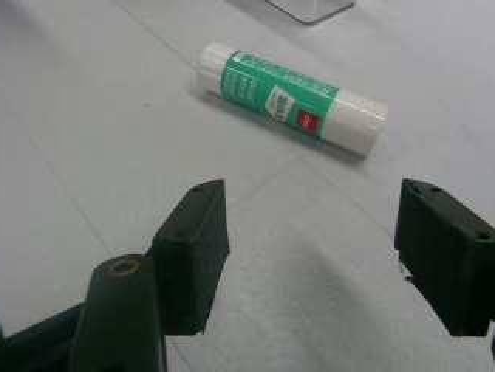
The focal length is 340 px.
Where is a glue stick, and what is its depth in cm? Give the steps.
Position in the image: (317, 107)
Edges: (200, 60), (380, 132)
Size in the image = √((380 - 200)² + (132 - 60)²) = 194 px
Real size ≈ 9.5 cm
Distance from the camera = focal length × real size / size in the image = 340 × 9.5 / 194 = 16.6 cm
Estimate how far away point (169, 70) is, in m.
0.195
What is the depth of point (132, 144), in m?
0.163
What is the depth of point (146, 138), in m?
0.165
